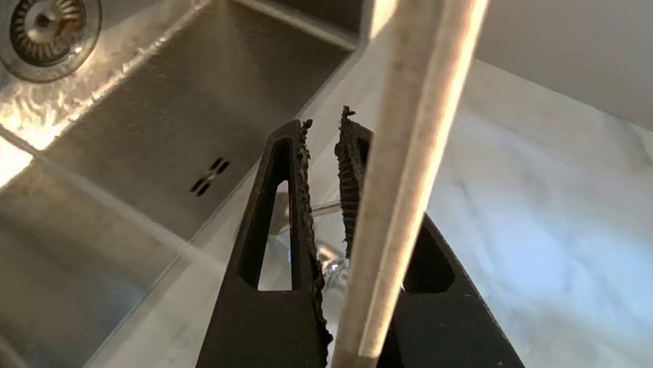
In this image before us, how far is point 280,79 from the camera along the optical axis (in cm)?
58.3

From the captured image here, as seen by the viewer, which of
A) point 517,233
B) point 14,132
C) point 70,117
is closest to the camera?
point 14,132

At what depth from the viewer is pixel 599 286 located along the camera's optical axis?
0.588m

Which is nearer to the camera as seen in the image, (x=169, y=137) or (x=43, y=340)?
(x=43, y=340)

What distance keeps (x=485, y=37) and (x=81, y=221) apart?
58.5 cm

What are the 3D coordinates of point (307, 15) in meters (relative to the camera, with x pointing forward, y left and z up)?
(0.617, 0.025, 0.210)

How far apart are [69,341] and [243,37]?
1.270 feet

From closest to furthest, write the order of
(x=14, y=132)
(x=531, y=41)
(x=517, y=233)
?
(x=14, y=132)
(x=517, y=233)
(x=531, y=41)

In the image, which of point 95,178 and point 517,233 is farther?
point 517,233

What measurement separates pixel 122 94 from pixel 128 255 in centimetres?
19.2

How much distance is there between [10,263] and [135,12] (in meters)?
0.292

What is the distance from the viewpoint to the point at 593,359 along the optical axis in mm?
547

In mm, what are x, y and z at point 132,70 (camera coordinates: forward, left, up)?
(562, 227, 132)

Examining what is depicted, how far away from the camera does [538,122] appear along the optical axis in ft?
2.332

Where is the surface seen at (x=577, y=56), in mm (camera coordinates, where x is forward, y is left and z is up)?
(686, -329, 169)

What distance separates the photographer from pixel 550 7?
2.147 feet

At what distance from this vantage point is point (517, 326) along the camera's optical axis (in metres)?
0.559

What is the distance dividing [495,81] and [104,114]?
540 mm

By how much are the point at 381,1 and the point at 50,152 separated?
401mm

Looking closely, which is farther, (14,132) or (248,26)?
(248,26)

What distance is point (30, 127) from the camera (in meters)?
0.479

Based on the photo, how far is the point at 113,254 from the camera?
0.463m

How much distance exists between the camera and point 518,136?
69.5cm
